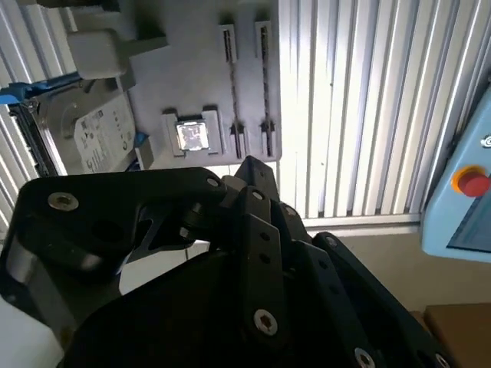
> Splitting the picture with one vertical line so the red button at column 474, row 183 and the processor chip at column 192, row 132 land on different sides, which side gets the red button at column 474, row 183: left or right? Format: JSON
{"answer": "right"}
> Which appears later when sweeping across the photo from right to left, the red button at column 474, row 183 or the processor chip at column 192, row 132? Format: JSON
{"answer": "the processor chip"}
